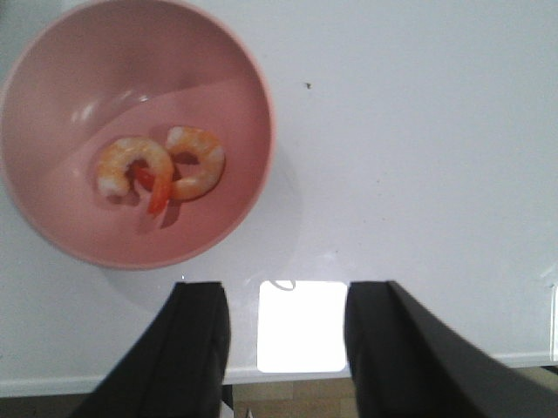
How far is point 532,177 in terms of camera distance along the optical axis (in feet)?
1.008

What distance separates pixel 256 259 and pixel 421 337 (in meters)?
0.206

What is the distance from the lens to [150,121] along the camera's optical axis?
10.52 inches

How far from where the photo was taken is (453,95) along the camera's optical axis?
30.2 centimetres

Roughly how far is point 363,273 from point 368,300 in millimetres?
196

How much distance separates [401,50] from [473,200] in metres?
0.116

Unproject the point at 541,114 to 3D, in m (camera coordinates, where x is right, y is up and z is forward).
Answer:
(0.190, 0.060, 0.309)

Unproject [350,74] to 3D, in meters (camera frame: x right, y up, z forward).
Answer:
(0.051, 0.085, 0.294)

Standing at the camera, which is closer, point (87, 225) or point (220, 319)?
point (220, 319)

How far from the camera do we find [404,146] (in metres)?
0.297

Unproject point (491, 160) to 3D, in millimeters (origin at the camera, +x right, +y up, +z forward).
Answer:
(151, 27, 304)

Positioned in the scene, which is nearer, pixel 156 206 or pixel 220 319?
pixel 220 319

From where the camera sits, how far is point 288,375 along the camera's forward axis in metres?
0.284

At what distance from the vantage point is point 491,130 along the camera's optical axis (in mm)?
305

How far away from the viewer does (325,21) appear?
293mm

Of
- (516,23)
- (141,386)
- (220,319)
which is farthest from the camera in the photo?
(516,23)

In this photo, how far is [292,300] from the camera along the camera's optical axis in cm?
28.6

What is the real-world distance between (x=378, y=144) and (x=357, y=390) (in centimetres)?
22.1

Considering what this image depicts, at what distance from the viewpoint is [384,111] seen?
0.296 metres

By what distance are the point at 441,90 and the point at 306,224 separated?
13.3 centimetres

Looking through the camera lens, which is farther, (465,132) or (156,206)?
(465,132)

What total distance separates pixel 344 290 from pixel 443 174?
0.347 ft

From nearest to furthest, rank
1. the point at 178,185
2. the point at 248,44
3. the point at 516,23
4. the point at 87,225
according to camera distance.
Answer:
the point at 87,225, the point at 178,185, the point at 248,44, the point at 516,23
